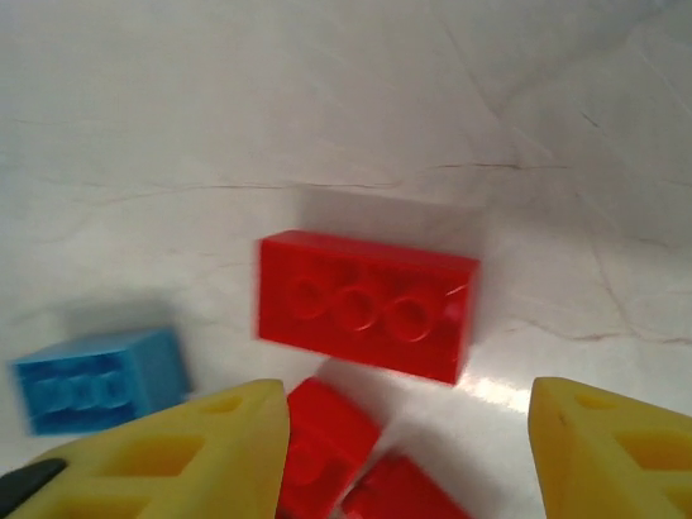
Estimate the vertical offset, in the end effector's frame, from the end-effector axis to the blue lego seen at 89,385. It's 6.3 centimetres down.
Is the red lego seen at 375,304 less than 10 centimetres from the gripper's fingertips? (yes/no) Yes.
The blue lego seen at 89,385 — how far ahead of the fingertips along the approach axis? About 6.7 centimetres.
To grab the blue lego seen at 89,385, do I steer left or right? Should be left.
